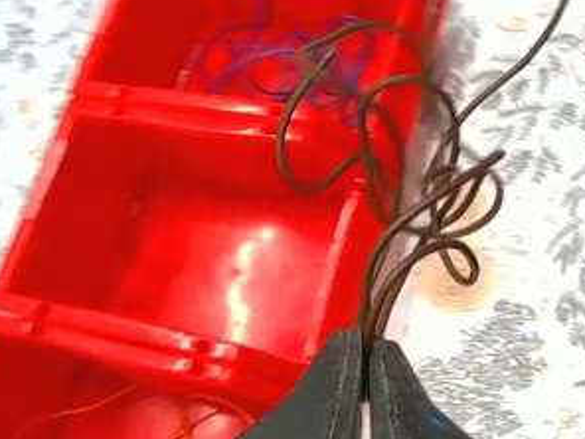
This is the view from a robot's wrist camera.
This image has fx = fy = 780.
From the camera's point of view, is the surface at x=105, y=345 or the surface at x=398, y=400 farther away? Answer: the surface at x=105, y=345
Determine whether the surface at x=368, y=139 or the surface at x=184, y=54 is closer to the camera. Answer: the surface at x=368, y=139
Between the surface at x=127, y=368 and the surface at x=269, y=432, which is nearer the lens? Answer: the surface at x=269, y=432
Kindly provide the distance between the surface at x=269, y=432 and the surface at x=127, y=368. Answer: 29.3 centimeters
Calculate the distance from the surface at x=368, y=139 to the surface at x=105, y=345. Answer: 16.3 centimeters
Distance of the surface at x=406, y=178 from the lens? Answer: 44.0 centimeters
